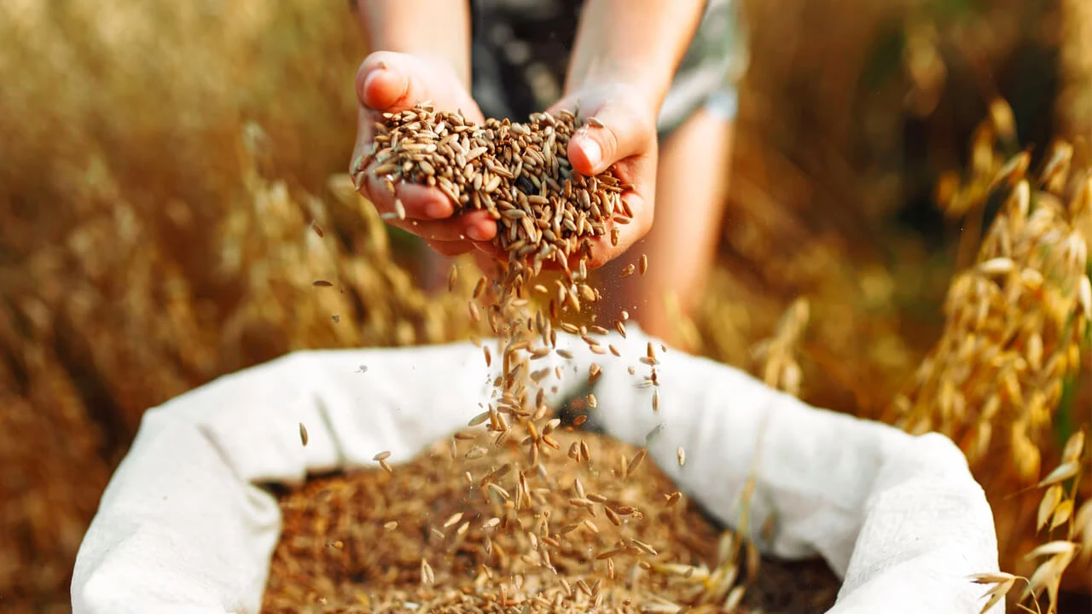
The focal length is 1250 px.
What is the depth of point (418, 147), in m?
0.477
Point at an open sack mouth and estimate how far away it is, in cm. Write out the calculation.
Pixel: (519, 536)
Edges: (284, 528), (834, 576)
Apparent size = sqrt((834 - 284)^2 + (576 - 528)^2) = 552 px
Actual size: about 26.0 cm
Depth = focal length * actual size / apparent size = 1250 * 26.0 / 552 = 58.9 cm
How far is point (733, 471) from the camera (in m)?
0.602
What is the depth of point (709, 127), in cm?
71.1
